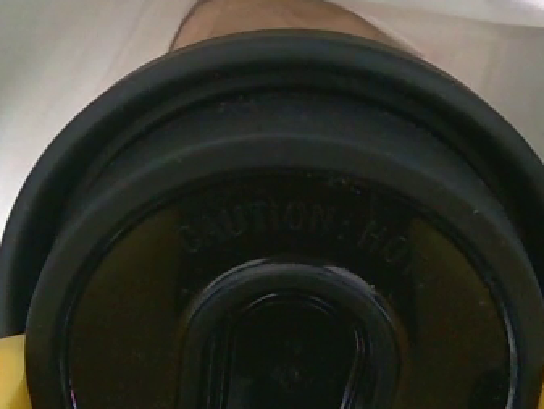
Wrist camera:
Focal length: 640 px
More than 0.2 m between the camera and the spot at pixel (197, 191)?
No
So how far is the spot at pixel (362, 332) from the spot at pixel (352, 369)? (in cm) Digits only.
0.6
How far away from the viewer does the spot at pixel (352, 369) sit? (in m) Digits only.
0.084
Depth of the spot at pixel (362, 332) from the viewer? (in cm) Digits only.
8.1
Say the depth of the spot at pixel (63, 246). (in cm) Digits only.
7.8
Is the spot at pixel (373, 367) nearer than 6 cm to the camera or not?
No
